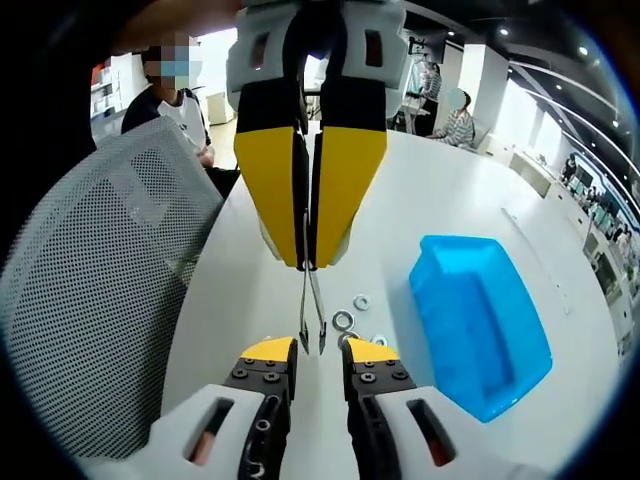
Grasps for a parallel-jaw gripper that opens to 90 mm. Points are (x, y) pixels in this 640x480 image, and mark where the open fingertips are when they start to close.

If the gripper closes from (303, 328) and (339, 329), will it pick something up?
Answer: Yes

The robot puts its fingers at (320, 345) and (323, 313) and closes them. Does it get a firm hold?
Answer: No

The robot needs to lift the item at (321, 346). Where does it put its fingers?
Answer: [[304, 340], [338, 342]]

